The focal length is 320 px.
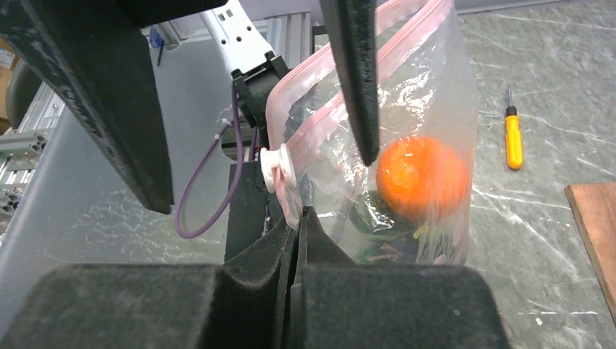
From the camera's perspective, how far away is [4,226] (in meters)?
0.524

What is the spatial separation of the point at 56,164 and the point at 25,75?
0.321 metres

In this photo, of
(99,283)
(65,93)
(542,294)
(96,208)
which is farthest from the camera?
(96,208)

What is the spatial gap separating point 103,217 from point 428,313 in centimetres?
58.3

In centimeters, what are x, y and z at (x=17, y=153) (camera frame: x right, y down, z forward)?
(-55.5, -3.7, 58.3)

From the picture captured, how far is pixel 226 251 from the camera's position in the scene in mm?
438

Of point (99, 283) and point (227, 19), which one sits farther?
point (227, 19)

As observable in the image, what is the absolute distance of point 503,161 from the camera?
443 millimetres

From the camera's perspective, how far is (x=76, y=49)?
80 millimetres

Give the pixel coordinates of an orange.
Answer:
[422, 178]

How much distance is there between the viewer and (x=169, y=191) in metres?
0.109

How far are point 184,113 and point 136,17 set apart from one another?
482 mm

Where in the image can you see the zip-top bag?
(436, 94)

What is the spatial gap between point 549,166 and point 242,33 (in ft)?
1.449

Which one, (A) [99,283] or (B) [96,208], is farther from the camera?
(B) [96,208]

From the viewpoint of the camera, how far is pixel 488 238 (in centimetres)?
39.9

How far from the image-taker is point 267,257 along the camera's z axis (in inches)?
3.34

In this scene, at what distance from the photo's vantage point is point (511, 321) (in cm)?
35.4

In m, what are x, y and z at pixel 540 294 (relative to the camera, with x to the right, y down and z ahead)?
(0.264, 0.140, 0.362)
